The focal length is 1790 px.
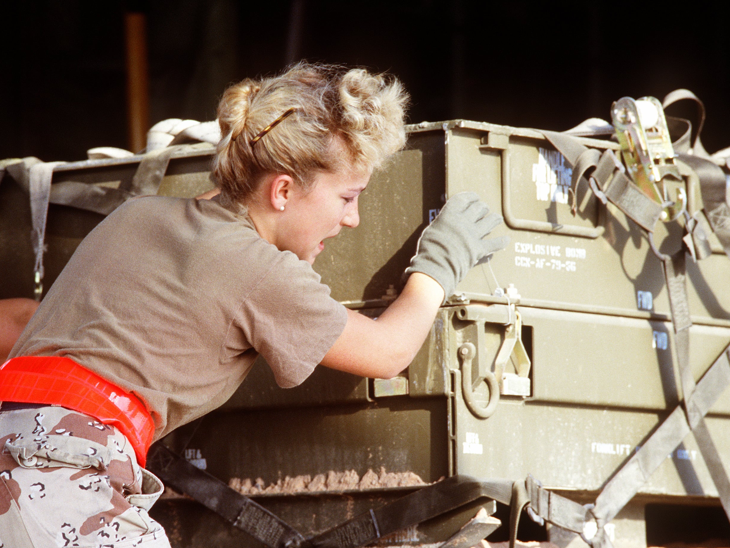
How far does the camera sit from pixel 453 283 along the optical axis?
4.26m

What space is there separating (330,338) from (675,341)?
1.78m

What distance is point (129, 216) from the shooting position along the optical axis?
139 inches

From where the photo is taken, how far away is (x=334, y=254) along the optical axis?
4.86 metres

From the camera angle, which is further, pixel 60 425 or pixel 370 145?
pixel 370 145

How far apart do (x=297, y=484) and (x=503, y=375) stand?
64cm

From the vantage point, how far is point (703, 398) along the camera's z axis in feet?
16.4

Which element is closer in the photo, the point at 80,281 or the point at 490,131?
the point at 80,281

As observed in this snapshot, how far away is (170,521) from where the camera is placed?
5098mm

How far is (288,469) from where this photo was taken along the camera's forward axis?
482 centimetres

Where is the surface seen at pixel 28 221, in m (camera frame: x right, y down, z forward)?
(-1.01, -0.16, 5.38)

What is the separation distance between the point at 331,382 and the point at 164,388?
4.71 feet

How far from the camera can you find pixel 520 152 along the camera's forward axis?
4.85m

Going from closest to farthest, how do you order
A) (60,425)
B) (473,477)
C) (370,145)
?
(60,425) → (370,145) → (473,477)

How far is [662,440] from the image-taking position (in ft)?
16.1

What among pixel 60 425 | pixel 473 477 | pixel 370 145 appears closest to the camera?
pixel 60 425

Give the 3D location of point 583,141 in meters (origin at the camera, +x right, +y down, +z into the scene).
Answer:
(0.60, -0.37, 4.95)

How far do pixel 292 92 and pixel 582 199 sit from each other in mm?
1565

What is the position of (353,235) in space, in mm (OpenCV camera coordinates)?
(-32, -104, 4828)

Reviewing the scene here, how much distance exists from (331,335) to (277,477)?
146cm

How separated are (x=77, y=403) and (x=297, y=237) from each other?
777 millimetres

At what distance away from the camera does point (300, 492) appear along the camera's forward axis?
4749 mm
